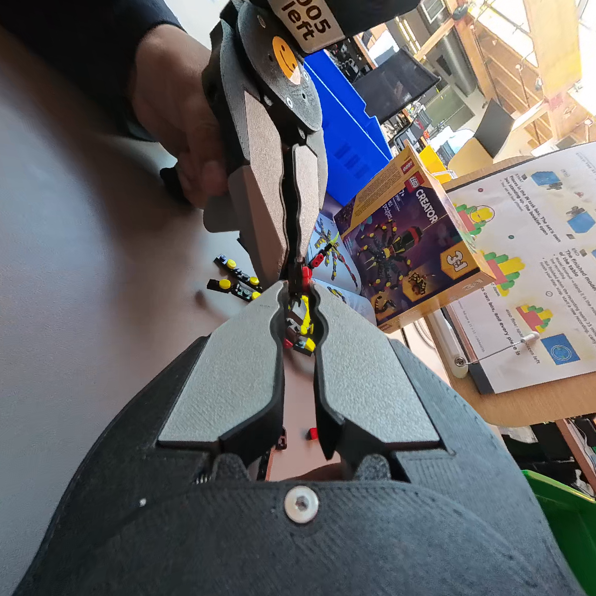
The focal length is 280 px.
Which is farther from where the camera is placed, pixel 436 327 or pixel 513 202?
pixel 513 202

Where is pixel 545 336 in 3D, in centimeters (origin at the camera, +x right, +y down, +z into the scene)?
(28.2, 4.5, 31.8)

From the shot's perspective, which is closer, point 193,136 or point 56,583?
point 56,583

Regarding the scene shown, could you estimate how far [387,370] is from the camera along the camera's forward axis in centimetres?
8.2

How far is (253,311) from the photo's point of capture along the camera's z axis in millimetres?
109

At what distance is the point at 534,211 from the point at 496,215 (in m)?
0.042

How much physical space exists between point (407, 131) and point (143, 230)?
5796 mm

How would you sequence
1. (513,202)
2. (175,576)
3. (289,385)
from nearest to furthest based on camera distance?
1. (175,576)
2. (289,385)
3. (513,202)

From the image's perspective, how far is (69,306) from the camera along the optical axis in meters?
0.147

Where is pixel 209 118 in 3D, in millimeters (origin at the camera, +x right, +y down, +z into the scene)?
(-52, -104, 170)

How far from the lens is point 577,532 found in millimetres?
333

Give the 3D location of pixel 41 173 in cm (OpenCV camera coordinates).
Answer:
(-15.2, -7.3, 17.2)

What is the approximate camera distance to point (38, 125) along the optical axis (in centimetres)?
18.6

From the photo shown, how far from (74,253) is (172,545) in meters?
0.172

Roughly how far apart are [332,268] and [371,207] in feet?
0.386

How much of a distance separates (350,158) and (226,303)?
13.07 inches

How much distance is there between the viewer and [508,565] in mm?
41

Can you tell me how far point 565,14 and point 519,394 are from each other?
7.128 m

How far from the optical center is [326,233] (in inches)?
15.53

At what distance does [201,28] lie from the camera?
450 mm

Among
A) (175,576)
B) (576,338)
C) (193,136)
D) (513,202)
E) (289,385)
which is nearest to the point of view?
(175,576)

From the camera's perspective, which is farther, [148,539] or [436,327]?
[436,327]

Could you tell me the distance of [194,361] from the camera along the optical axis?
85 millimetres
